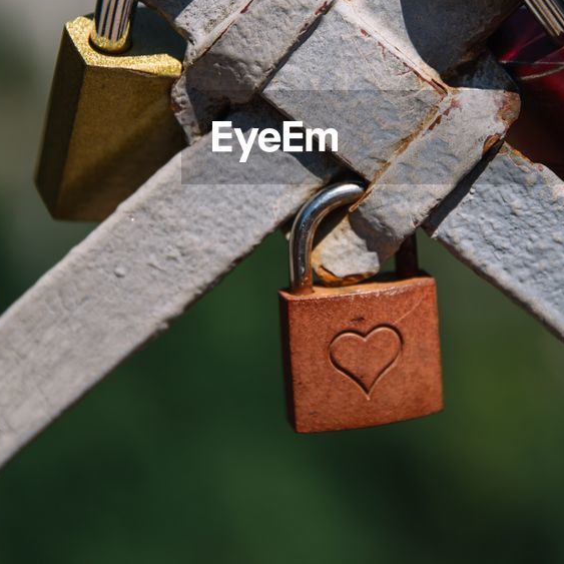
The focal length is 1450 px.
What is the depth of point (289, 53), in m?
0.23
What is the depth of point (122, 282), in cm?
23.7
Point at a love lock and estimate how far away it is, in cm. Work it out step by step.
Location: (358, 337)
Opposite edges: (322, 190), (378, 422)
Size in pixels = √((378 − 322)² + (422 − 190)²) = 239 px
True size ≈ 4.1 cm
Distance = focal length × true size ÷ size in pixels = 1450 × 4.1 ÷ 239 = 24.9 cm
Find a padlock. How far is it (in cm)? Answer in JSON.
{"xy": [133, 56], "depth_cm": 24.3}
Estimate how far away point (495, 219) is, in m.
0.24
